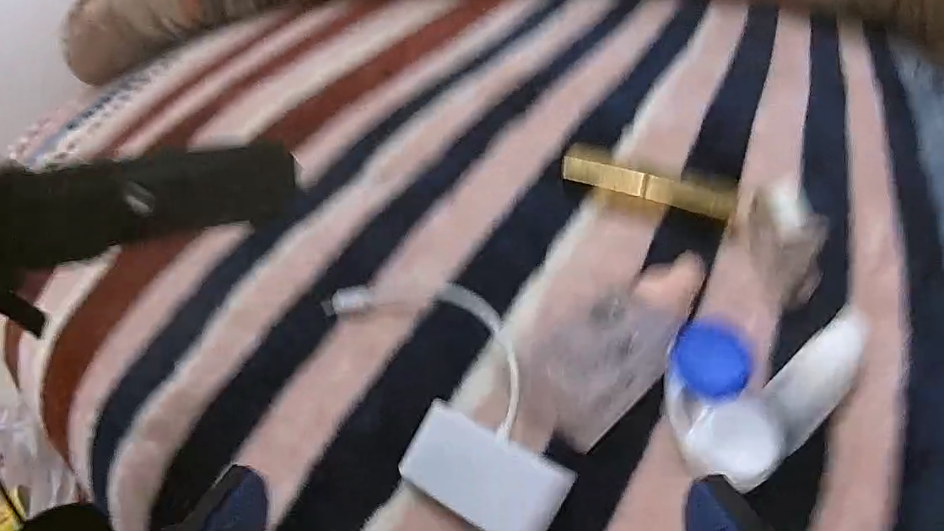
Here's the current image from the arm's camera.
- If someone pokes the left side of the white tube from the camera's perspective, does it slide farther or closer with respect to the gold bar?
- farther
- If the frame were rotated by two half-turns, where would the gold bar sit relative to the white tube, left or right?
- left
- If the gold bar is ranked as more distant from the camera than the white tube, is that ranking correct or wrong?
- correct
